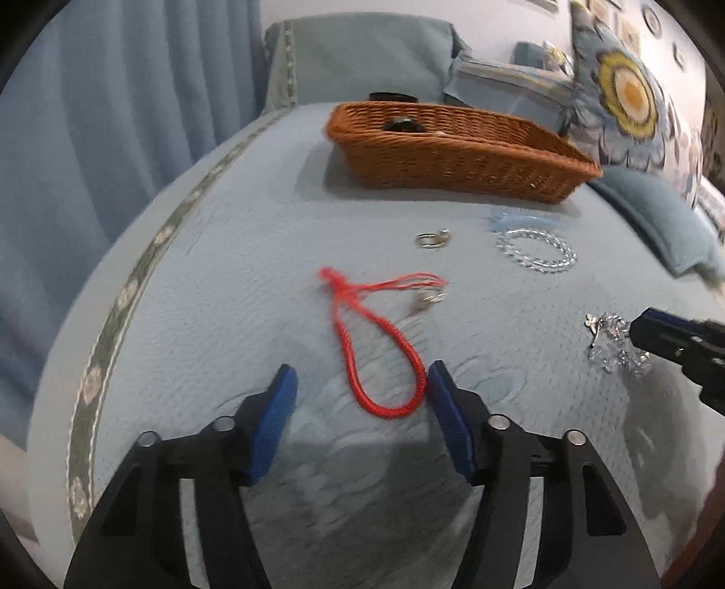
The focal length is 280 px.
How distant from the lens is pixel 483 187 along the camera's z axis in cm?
23.6

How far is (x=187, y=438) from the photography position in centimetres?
6.6

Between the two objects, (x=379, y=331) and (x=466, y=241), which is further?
(x=466, y=241)

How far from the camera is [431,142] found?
0.604ft

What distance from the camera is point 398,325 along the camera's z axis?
0.144 m

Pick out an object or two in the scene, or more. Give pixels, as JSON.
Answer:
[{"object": "red cord bracelet", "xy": [376, 335]}, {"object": "small ring", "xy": [433, 237]}]

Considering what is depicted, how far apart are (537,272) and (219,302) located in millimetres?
213

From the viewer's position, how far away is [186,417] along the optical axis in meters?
0.110

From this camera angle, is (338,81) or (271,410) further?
(338,81)

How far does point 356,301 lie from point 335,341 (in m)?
0.028

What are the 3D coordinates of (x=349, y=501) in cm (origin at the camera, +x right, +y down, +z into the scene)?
(-0.5, 8.0, 8.9)

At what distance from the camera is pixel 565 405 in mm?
106

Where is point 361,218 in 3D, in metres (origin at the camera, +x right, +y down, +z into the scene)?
(0.000, -0.064, 0.212)

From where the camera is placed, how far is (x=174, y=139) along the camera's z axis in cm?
45.5

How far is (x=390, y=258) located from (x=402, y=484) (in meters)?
0.132

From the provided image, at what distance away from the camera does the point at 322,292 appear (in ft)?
0.527

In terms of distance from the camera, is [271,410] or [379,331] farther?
[379,331]

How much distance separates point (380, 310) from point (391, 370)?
36 mm
